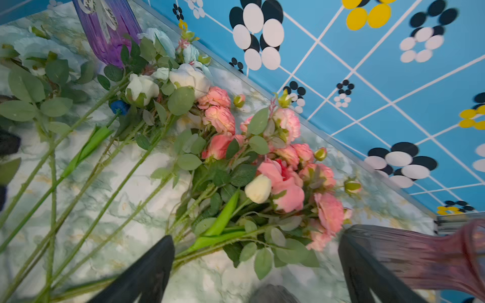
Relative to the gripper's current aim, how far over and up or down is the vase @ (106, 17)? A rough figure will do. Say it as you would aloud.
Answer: left by twenty-five centimetres, up by fifteen centimetres
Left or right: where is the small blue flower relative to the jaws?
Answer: left
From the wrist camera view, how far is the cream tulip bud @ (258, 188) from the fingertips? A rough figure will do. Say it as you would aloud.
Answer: eighteen centimetres
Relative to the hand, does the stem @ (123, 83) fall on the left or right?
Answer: left
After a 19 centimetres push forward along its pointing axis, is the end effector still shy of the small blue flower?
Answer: yep
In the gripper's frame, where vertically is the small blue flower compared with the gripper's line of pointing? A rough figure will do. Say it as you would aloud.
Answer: up by one centimetre
